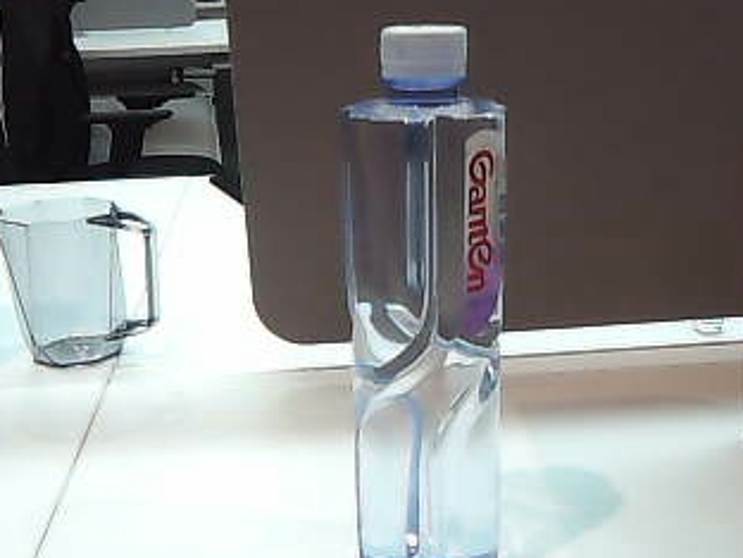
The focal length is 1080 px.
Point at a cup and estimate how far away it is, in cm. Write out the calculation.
Position in the image: (60, 249)
Opposite edges: (67, 199), (108, 356)
Span in the image = √((108 - 67)² + (356 - 199)²) = 162 px
True span ≈ 11.3 cm
Depth = focal length · true span / span in the image = 1080 · 11.3 / 162 = 75.3 cm
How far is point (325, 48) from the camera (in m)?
0.644
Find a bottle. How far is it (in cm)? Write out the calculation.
Position in the image: (427, 177)
Opposite edges: (351, 311), (501, 311)
Span in the image = 501 - 351 = 150 px
True span ≈ 5.9 cm
Depth = focal length · true span / span in the image = 1080 · 5.9 / 150 = 42.5 cm
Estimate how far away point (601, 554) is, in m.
0.497
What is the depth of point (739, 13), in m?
0.651
